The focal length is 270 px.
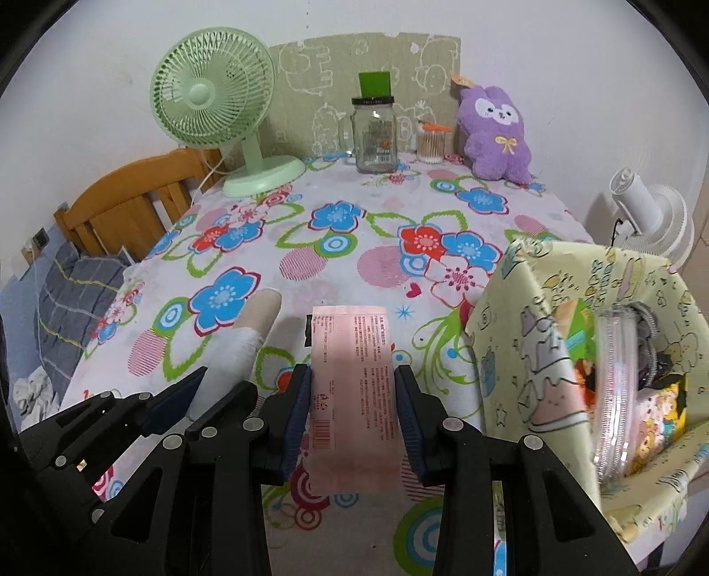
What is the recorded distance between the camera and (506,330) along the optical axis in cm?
12.6

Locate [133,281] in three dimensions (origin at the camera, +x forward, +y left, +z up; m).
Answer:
(0.309, 0.324, 0.033)

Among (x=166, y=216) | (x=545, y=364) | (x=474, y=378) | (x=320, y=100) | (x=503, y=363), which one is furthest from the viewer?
(x=166, y=216)

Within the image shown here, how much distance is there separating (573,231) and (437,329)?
0.30 metres

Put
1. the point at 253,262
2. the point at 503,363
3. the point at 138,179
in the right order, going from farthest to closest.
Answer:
1. the point at 138,179
2. the point at 253,262
3. the point at 503,363

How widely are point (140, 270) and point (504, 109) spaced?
0.68 metres

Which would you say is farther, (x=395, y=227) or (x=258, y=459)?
(x=395, y=227)

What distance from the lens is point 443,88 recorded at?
403mm

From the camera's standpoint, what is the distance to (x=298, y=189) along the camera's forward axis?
42.3 centimetres

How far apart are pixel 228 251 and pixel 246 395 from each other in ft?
0.81

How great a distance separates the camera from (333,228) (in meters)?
0.33

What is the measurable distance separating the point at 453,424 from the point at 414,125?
585 millimetres

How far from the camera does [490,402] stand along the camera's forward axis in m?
0.14

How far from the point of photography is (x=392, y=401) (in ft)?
0.36

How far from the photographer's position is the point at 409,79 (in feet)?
1.31

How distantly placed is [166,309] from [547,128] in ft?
2.59

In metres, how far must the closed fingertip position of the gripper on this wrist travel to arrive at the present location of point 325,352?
0.02

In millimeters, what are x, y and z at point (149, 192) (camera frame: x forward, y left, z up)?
(590, 595, 328)

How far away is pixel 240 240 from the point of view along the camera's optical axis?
33.3 centimetres

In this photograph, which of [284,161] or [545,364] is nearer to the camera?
[545,364]

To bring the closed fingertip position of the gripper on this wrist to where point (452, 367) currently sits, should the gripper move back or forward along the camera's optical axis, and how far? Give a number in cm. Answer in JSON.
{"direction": "forward", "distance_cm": 5.9}

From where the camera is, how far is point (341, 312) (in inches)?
5.46

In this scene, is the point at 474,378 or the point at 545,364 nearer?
the point at 545,364

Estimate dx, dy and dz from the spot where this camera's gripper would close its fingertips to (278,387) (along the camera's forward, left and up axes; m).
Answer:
(0.062, 0.056, -0.026)

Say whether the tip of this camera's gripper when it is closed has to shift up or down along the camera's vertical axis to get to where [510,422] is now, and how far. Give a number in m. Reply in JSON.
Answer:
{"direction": "down", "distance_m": 0.022}

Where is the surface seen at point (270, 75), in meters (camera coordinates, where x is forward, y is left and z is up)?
(0.273, 0.117, 0.324)

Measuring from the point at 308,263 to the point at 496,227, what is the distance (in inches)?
9.34
